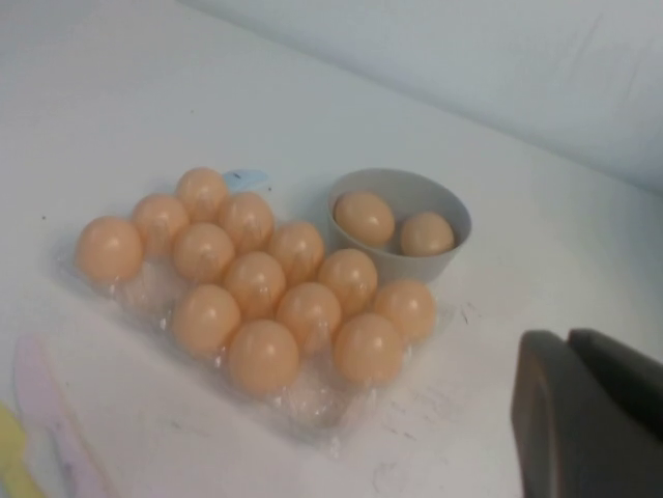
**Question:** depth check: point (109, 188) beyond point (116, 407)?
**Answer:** Yep

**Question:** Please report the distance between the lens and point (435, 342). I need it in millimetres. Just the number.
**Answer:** 462

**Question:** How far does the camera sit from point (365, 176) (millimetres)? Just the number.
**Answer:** 549

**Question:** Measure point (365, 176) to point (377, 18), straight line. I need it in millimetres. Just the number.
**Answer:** 259

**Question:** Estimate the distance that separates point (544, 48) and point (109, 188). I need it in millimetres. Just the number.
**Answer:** 443

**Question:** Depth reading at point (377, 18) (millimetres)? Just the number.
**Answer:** 712

